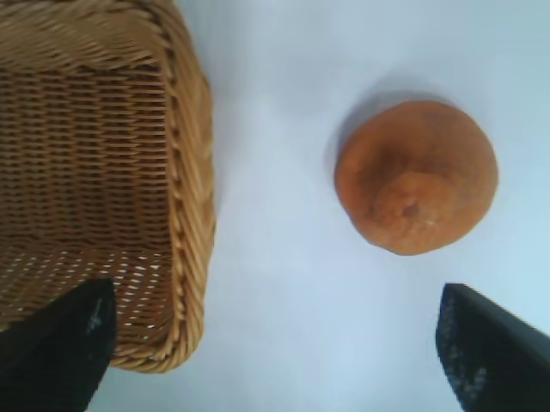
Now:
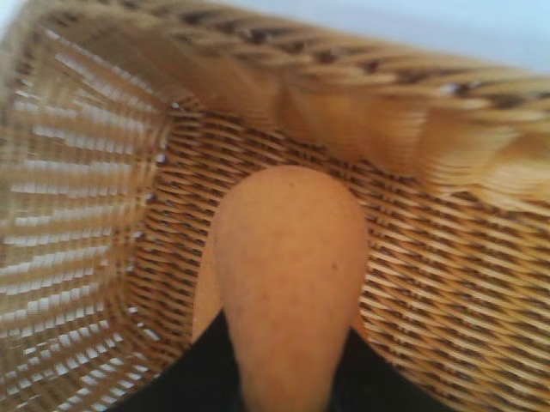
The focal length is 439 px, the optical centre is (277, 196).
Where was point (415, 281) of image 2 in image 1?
[84, 135]
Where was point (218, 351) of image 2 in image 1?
on the gripper
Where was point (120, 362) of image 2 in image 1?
out of view
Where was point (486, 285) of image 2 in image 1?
[116, 121]
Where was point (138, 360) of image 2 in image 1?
out of view
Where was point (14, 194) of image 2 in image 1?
out of view
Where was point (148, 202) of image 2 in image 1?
out of view
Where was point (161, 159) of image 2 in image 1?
out of view
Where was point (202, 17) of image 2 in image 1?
out of view
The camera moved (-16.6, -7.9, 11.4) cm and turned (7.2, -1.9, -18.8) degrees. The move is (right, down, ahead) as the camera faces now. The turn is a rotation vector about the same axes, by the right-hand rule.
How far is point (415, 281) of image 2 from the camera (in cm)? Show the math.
Same point in image 1: (84, 135)
Lens distortion: small
With the camera's turn undone = (84, 135) rotated by (-7.2, 1.9, 18.8) degrees = (124, 135)
Shift in x = 124 - 415 = -291 px
Pixels from centre = 124 - 277 = -153 px
Depth = (focal length * move right - pixels from centre * move ahead) / shift = (439 * (-16.6) - (-153) * 11.4) / (-291) = (-7287.4 - (-1744.2)) / (-291) = -5543.2 / (-291) = 19.0 cm
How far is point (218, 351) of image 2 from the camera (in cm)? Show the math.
Same point in image 1: it moves with the camera, so can't triangulate
Depth: about 8.2 cm
